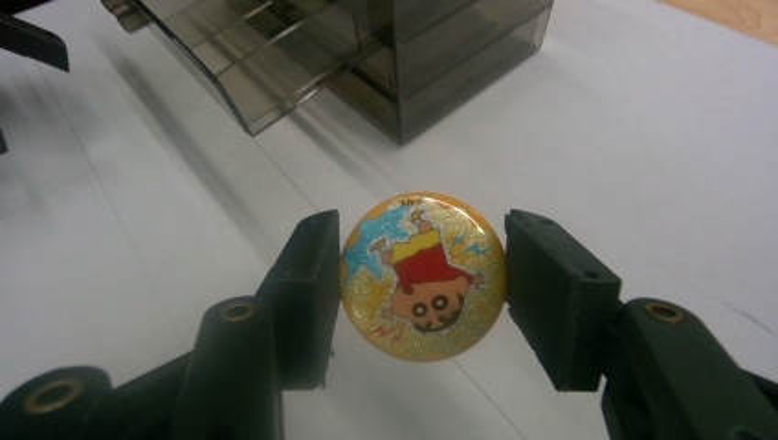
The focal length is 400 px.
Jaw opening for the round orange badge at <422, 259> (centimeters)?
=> 3.5 centimeters
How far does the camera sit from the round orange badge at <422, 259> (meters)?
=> 0.085 meters
